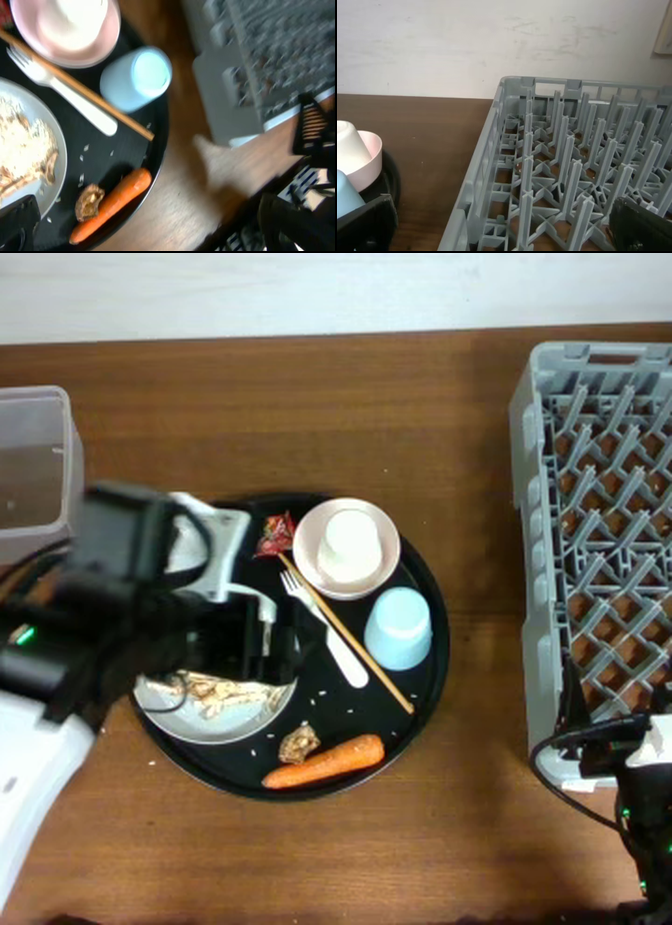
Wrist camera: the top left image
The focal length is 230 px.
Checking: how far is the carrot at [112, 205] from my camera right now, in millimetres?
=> approx. 288 millimetres
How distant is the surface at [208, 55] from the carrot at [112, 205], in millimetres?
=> approx. 277 millimetres
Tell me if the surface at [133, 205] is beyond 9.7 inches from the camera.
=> yes
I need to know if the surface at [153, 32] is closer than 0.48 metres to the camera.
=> yes
